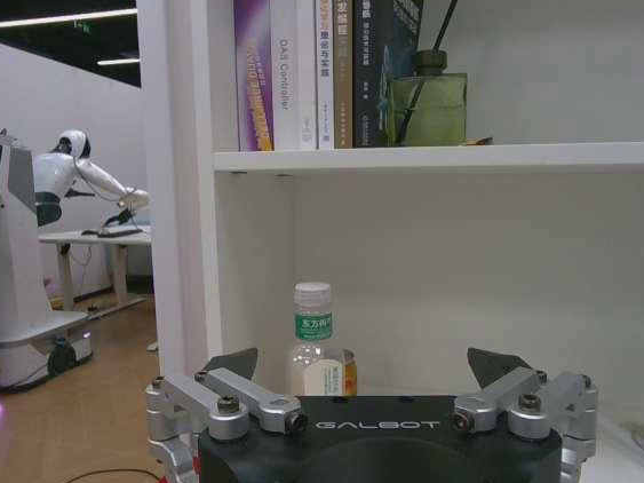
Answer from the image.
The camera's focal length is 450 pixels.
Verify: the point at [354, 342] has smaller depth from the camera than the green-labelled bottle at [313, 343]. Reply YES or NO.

NO

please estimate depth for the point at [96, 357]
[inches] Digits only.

113.1

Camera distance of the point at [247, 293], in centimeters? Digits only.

55.3

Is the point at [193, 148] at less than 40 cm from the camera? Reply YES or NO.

NO

